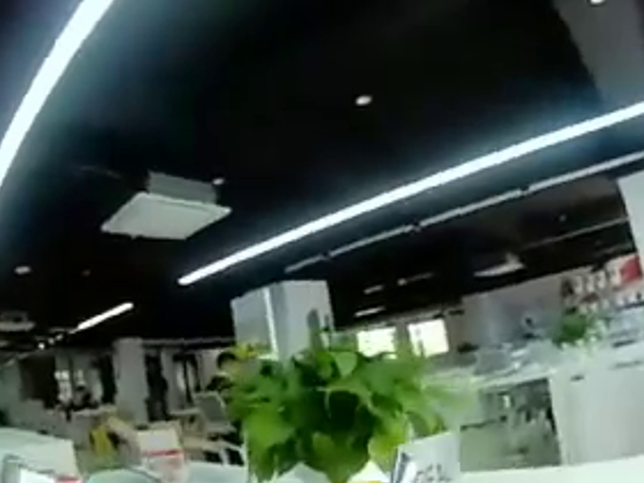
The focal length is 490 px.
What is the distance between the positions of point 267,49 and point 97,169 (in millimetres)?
1764

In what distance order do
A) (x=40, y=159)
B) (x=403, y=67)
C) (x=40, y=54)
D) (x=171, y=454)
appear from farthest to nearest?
(x=40, y=159)
(x=403, y=67)
(x=40, y=54)
(x=171, y=454)

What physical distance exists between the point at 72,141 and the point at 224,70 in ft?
4.42

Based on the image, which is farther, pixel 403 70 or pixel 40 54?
pixel 403 70

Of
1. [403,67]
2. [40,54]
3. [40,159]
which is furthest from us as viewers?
[40,159]

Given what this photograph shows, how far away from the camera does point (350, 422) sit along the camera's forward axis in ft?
2.18

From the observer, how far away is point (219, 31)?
247.1 cm

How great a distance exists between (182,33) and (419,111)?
171.5 centimetres

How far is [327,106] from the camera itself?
3.22 m

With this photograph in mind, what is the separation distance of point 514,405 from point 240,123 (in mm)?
3144

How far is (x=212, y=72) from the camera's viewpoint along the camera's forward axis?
9.151 ft

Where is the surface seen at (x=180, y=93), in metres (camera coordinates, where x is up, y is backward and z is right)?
(0.932, -2.928, -0.926)

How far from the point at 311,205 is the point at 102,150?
2.00 meters

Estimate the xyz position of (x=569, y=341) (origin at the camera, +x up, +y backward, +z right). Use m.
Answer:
(-0.754, -3.257, 1.826)

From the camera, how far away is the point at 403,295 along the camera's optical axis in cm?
531.1

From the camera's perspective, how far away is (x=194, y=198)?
3997 millimetres

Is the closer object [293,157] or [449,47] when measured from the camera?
[449,47]

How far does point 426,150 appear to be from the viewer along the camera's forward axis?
12.433 feet

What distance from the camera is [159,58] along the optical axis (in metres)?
2.60

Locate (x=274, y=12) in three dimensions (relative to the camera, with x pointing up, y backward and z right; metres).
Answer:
(1.208, -2.397, -0.292)

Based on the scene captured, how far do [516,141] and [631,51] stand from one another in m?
1.25

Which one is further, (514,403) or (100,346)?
(100,346)

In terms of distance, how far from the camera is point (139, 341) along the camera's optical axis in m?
5.46
